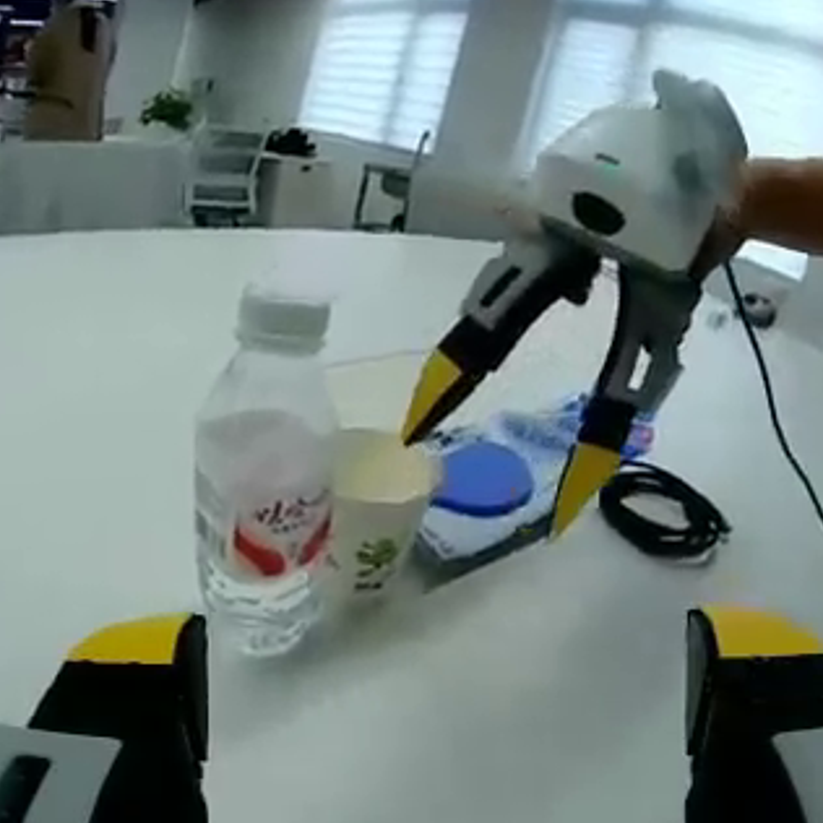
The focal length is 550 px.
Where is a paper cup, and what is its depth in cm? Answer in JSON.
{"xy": [384, 480], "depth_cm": 26.9}
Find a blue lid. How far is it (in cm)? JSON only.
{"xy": [488, 480], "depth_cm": 41.2}
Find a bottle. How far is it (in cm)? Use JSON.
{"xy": [266, 423], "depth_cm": 18.8}
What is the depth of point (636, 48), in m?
2.424
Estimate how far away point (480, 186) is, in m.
1.954
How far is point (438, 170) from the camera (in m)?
3.386
